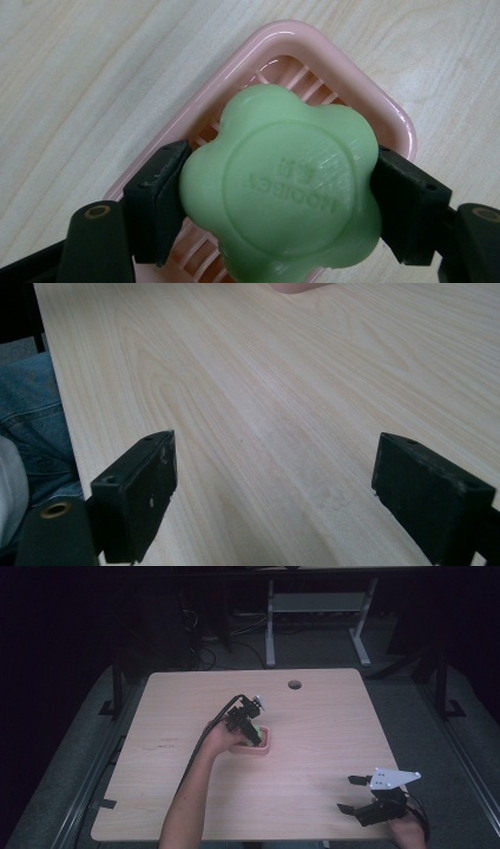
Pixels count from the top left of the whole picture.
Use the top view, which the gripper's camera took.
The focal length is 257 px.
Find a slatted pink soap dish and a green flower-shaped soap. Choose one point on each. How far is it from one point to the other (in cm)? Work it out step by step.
Slatted pink soap dish: at (329, 65), depth ≈ 11.4 cm
Green flower-shaped soap: at (282, 190), depth ≈ 7.3 cm
Offset in the image plane ≈ 5.4 cm
Depth offset = 11.4 − 7.3 = 4.1 cm
Distance = √(offset in the image plane² + depth offset²) = √(5.4² + 4.1²) = 6.8 cm
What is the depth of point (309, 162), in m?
0.073
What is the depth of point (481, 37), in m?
0.141
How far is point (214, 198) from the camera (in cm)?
7.4
